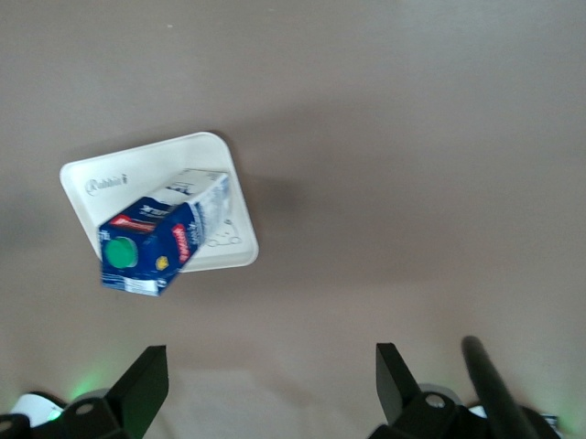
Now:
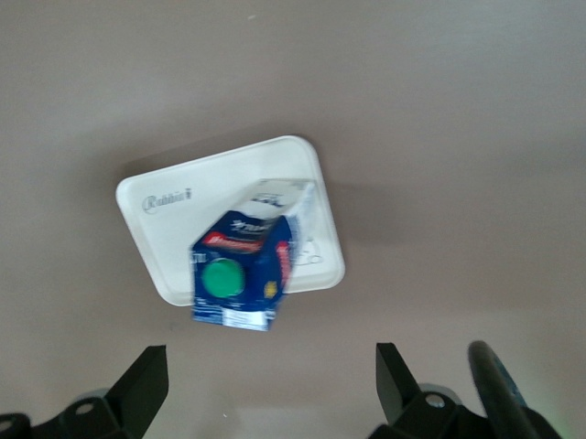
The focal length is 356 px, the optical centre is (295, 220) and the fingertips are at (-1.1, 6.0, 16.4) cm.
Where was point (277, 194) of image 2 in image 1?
[189, 183]
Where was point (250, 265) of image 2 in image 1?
[141, 243]
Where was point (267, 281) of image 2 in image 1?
[159, 256]
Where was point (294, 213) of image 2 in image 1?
[197, 200]
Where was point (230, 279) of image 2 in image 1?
[125, 253]
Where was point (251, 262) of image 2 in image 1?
[142, 240]
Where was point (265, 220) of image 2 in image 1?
[171, 206]
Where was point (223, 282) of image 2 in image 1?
[121, 255]
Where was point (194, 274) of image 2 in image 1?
[101, 249]
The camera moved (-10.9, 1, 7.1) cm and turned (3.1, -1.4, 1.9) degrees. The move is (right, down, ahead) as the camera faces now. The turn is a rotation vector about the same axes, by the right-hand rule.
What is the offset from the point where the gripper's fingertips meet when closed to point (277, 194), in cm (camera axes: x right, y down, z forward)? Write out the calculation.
In image 1: (189, 183)
Lens distortion: small
Corrected for the turn = (189, 183) rotated by (-3.1, 1.4, -1.9) degrees = (198, 206)
Parallax in x = 198 - 277 = -79 px
Pixels from centre = 198 - 295 = -97 px
Depth = (focal length · move right - pixels from centre · move ahead) / parallax = (356 · (-10.9) - (-97) · 7.1) / (-79) = (-3880.4 - (-688.7)) / (-79) = -3191.7 / (-79) = 40.4 cm
Right of the camera = (x - centre x) · depth / focal length = (277 - 295) · 40.4 / 356 = -2.0 cm
Down from the camera = (y - centre y) · depth / focal length = (194 - 220) · 40.4 / 356 = -3.0 cm
From the fingertips = (right, down, depth) - fingertips = (-2.0, -3.0, 40.4) - (-1.1, 6.0, 16.4) = (-0.9, -9.0, 24.0) cm
Would the fingertips close on that exact spot? no
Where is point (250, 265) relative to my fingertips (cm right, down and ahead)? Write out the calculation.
In image 1: (141, 243)
Lens distortion: small
Corrected for the turn = (141, 243) rotated by (-3.1, 1.4, -1.9) degrees = (152, 267)
Parallax in x = 152 - 250 = -98 px
Pixels from centre = 152 - 295 = -143 px
Depth = (focal length · move right - pixels from centre · move ahead) / parallax = (356 · (-10.9) - (-143) · 7.1) / (-98) = (-3880.4 - (-1015.3)) / (-98) = -2865.1 / (-98) = 29.2 cm
Right of the camera = (x - centre x) · depth / focal length = (250 - 295) · 29.2 / 356 = -3.7 cm
Down from the camera = (y - centre y) · depth / focal length = (265 - 220) · 29.2 / 356 = 3.7 cm
From the fingertips = (right, down, depth) - fingertips = (-3.7, 3.7, 29.2) - (-1.1, 6.0, 16.4) = (-2.6, -2.3, 12.8) cm
Would the fingertips close on that exact spot? no
